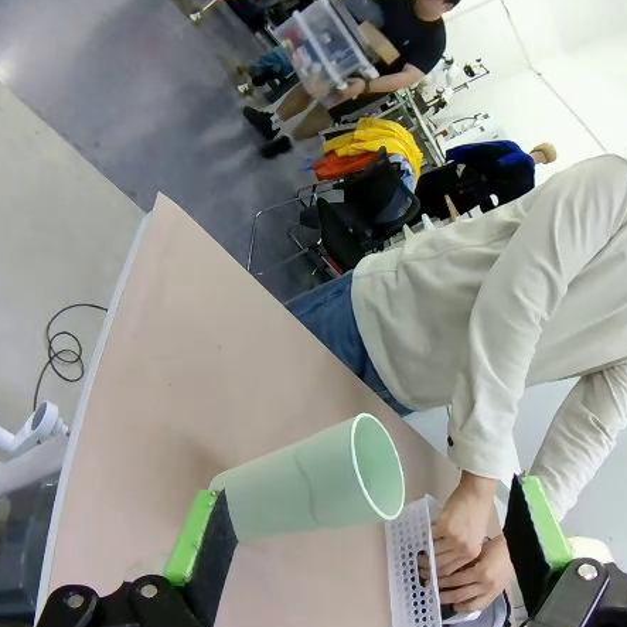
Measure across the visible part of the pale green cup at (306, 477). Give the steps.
True size ≈ 7.3 cm
Opposite edges: (292, 444), (328, 527)
Size in the image = √((328 - 292)² + (527 - 444)²) = 90 px
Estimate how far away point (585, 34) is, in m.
4.77
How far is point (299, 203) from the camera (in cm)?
319.6
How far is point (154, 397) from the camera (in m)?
0.43
